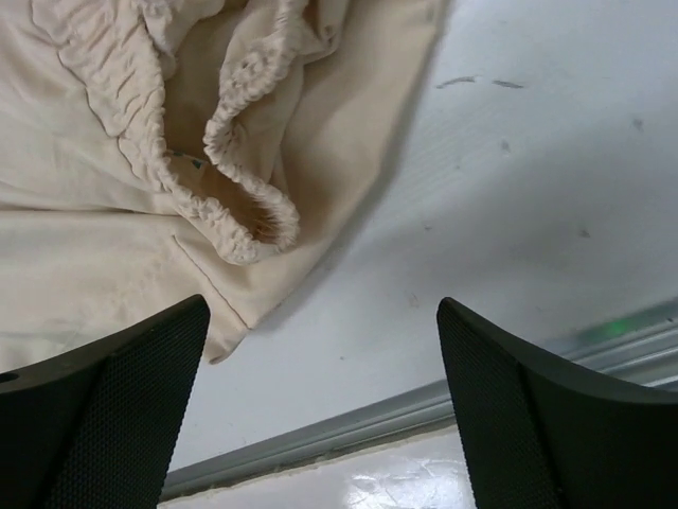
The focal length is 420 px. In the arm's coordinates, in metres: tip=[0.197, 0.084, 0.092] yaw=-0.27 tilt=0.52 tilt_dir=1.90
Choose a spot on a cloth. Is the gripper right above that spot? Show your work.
Cloth: pixel (194, 145)
Spot straight below the gripper: (377, 224)
Offset right in the image ≈ -0.094 m
Offset up in the image ≈ 0.038 m
Image right, in the arm's axes = (cos(yaw), sin(yaw)) = (cos(-0.27), sin(-0.27)) = (0.964, -0.267)
Image up, in the arm's axes = (-sin(yaw), cos(yaw)) = (0.267, 0.964)
Move = offset right × image right + offset up × image up = -0.094 × (0.964, -0.267) + 0.038 × (0.267, 0.964) = (-0.080, 0.062) m
Target = tip + move = (0.197, 0.084) + (-0.080, 0.062) = (0.117, 0.146) m
Length of the move = √((-0.080)² + 0.062²) = 0.101 m
Lined up (within 0.02 m)? 0.101 ≥ 0.02, so no
